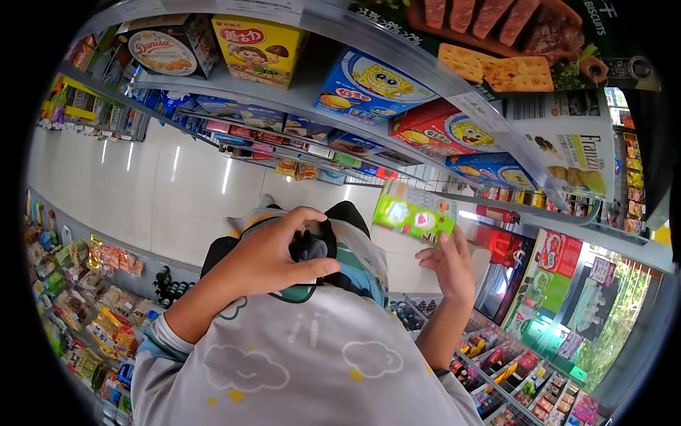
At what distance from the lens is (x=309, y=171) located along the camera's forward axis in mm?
1128

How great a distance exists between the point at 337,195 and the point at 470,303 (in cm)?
130.8

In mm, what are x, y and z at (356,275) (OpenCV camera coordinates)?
(0, 101, 350)

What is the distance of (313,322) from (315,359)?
0.05 m

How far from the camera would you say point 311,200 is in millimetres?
1398

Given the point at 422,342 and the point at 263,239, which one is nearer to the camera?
the point at 263,239

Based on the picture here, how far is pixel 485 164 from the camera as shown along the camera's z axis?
0.929 ft

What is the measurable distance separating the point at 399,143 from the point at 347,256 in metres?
0.20

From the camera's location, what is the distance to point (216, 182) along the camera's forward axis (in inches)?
82.56

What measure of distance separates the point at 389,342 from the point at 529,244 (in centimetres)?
224.8

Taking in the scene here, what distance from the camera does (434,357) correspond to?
33.3 cm

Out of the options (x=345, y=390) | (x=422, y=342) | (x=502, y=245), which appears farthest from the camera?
(x=502, y=245)

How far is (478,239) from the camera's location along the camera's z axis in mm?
2135

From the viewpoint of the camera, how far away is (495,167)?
27.1cm

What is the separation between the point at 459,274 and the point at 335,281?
7.96 inches

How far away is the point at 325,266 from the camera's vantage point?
226 mm

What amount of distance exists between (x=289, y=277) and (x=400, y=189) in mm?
227

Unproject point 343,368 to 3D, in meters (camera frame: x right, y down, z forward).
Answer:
(-0.014, 0.165, 0.190)

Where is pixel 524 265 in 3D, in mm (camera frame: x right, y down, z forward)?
(1745, 543, 1726)

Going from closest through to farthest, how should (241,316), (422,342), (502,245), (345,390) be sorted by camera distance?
(345,390) < (241,316) < (422,342) < (502,245)

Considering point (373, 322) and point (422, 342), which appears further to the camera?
point (422, 342)

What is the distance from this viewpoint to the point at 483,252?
1.53 m

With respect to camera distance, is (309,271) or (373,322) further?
(373,322)
